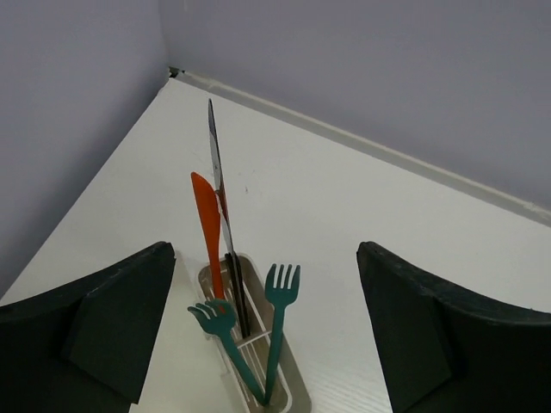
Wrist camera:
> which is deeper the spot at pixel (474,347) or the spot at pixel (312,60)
spot at pixel (312,60)
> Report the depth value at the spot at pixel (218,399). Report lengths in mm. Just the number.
331
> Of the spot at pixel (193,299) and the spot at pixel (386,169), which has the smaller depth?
spot at pixel (193,299)
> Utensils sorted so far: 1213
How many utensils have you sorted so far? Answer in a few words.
1213 utensils
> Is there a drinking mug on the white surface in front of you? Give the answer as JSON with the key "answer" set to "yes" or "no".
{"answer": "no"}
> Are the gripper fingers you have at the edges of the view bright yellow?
No, the gripper fingers are black.
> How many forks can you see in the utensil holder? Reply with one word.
Two
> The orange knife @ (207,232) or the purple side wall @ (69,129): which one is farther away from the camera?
purple side wall
